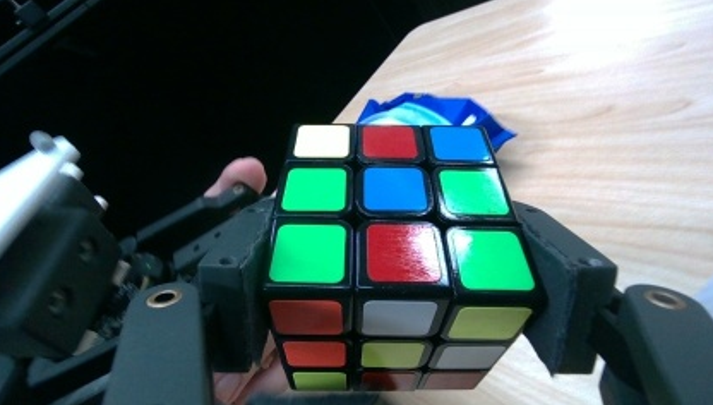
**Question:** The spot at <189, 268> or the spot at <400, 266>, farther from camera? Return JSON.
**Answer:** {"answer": "spot at <189, 268>"}

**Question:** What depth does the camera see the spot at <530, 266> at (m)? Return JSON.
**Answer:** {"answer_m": 0.077}

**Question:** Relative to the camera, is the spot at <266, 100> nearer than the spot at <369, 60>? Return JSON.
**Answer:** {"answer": true}

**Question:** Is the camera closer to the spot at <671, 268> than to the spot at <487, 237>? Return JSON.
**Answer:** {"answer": false}

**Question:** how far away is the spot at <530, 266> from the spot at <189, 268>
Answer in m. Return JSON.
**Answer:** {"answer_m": 0.126}

